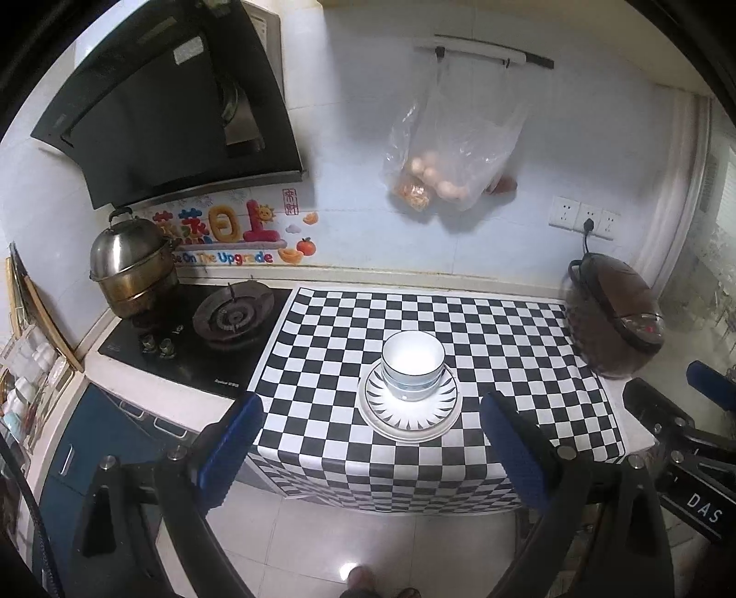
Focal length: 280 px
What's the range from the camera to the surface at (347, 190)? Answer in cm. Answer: Roughly 73.1 centimetres from the viewpoint.
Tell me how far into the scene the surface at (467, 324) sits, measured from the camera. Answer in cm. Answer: About 76.1 centimetres from the camera.
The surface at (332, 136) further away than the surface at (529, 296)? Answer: no
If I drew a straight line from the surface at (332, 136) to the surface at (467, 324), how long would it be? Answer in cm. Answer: Straight line: 62.7 centimetres.
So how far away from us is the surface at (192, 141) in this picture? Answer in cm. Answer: Approximately 44.6 centimetres.
